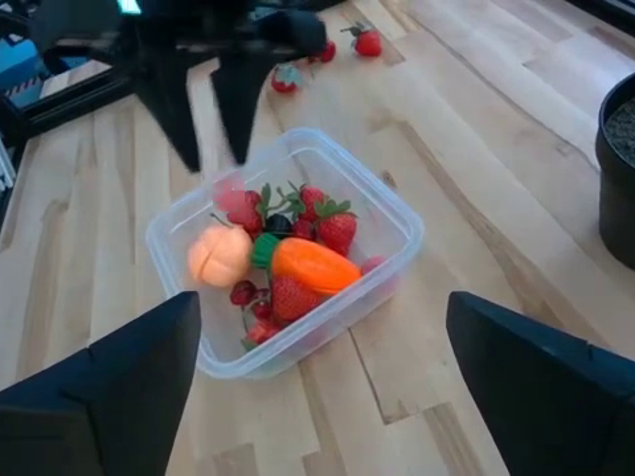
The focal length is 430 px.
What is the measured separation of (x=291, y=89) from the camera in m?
0.53

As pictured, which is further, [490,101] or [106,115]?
[106,115]

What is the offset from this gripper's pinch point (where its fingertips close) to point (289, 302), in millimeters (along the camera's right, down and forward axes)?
(-26, 28, 202)

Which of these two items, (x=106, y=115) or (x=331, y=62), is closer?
(x=331, y=62)

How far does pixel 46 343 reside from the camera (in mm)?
382

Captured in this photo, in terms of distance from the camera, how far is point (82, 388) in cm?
5.9

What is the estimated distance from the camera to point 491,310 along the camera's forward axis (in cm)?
9.5

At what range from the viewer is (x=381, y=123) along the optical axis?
1.474ft

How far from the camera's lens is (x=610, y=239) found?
11.77 inches

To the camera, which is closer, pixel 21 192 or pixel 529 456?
pixel 529 456

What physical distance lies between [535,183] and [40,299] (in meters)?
0.47

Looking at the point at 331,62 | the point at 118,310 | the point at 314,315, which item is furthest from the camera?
the point at 331,62

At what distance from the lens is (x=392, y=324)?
31.2cm

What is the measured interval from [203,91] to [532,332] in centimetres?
58.2

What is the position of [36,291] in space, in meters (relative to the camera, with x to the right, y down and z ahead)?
(-0.291, 0.056, 0.428)

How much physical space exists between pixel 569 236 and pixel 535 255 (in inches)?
1.18

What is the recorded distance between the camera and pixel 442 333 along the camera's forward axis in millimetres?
299

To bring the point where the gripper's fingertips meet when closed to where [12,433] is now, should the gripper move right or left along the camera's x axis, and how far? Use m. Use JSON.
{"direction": "left", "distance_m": 0.036}

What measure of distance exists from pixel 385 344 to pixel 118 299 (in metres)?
0.25

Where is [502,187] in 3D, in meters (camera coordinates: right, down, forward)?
(0.152, -0.042, 0.362)

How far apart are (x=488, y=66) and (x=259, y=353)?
1.278 ft

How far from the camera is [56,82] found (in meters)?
0.71

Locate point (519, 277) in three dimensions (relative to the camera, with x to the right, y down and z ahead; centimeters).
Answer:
(14.3, 2.8, 31.1)

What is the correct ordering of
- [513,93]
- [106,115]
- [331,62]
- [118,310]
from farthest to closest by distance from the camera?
[106,115] > [331,62] > [513,93] > [118,310]

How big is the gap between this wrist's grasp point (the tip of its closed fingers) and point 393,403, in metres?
0.20

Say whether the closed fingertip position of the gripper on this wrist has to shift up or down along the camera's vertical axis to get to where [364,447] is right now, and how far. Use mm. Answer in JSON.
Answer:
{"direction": "down", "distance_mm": 112}
